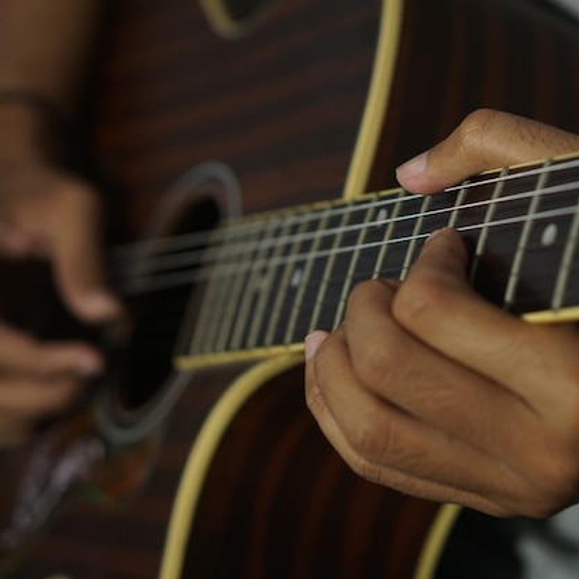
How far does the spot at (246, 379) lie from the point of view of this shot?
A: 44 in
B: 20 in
B
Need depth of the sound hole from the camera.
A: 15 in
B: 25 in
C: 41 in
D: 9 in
B
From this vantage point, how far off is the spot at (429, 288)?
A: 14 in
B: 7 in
A
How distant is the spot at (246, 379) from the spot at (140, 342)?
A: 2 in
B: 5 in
B
